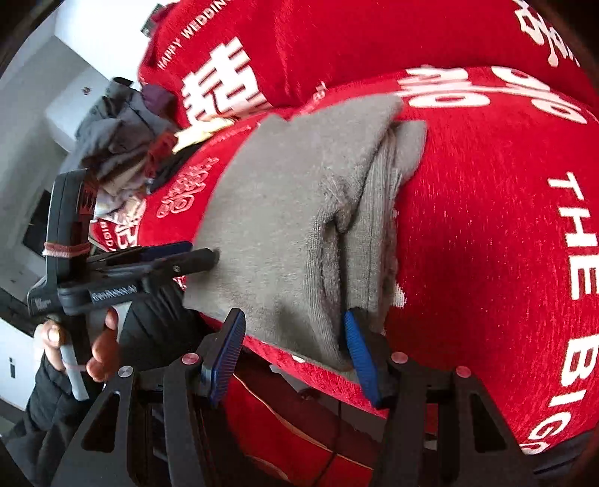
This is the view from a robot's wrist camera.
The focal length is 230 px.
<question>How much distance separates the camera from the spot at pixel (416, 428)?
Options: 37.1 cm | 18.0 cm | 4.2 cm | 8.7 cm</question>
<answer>4.2 cm</answer>
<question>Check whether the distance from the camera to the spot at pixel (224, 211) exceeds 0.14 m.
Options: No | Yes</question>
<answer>Yes</answer>
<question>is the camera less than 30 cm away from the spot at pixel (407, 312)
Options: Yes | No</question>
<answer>Yes</answer>
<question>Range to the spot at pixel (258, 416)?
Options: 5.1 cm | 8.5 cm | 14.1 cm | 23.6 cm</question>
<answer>23.6 cm</answer>
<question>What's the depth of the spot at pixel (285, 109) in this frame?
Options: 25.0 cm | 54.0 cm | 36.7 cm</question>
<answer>54.0 cm</answer>
